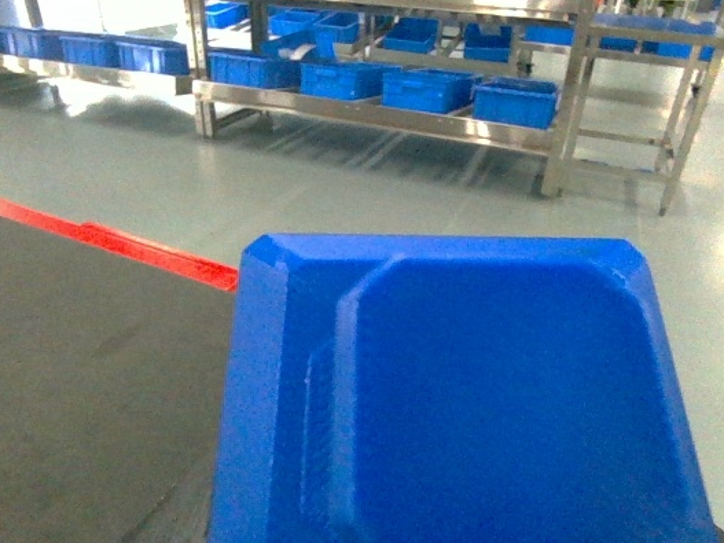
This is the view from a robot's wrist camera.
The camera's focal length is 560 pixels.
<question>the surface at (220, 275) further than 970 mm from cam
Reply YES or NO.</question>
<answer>NO</answer>
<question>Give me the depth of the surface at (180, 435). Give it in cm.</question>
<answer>35.3 cm</answer>
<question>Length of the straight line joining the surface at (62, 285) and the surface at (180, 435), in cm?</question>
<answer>22.7 cm</answer>
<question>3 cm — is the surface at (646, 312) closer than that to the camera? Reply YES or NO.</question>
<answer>NO</answer>
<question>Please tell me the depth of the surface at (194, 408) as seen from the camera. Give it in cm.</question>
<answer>37.4 cm</answer>
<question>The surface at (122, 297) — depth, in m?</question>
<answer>0.481 m</answer>
